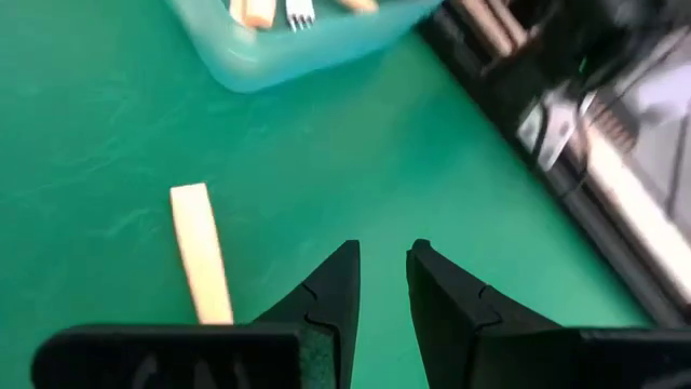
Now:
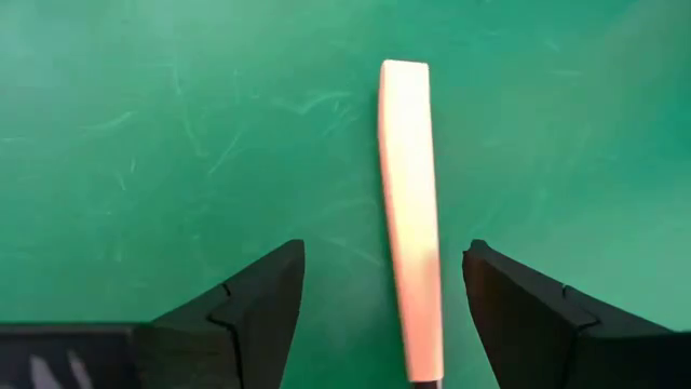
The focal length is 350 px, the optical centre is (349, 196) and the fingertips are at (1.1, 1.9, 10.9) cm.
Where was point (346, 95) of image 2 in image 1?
[147, 212]
